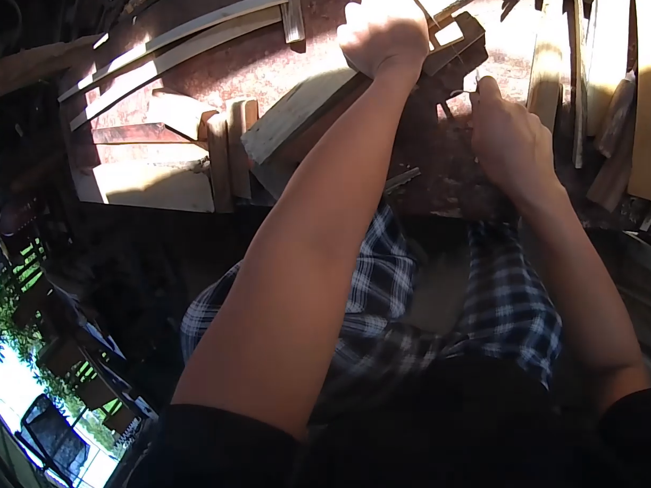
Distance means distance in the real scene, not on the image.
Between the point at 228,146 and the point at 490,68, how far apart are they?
17.75 inches

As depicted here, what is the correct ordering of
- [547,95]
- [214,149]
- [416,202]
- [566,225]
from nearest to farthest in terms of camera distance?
[566,225], [547,95], [416,202], [214,149]

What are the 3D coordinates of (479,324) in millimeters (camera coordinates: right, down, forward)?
(227, 126, 444)

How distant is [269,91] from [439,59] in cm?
28.7

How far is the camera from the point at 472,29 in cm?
30.3

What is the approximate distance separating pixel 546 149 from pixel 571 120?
169mm

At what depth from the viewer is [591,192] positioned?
0.34 m

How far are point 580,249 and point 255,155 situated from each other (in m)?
0.43

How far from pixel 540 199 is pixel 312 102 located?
290 mm

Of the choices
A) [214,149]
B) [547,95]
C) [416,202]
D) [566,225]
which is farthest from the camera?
[214,149]

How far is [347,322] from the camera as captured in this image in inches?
10.69

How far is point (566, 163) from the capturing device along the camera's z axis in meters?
0.35

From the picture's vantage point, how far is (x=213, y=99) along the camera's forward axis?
0.57 metres

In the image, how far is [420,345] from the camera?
0.40 meters

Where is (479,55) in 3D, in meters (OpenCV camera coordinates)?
(0.190, -0.250, 0.341)

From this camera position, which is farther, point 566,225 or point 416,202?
point 416,202

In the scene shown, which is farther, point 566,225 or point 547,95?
point 547,95

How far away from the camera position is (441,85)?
38.6 centimetres

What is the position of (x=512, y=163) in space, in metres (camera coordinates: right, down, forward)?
(0.158, -0.069, 0.241)

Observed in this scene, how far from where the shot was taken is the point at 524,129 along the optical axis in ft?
0.78

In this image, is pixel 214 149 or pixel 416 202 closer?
pixel 416 202

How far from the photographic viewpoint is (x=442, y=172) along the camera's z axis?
455 millimetres

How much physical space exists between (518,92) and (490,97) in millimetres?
149
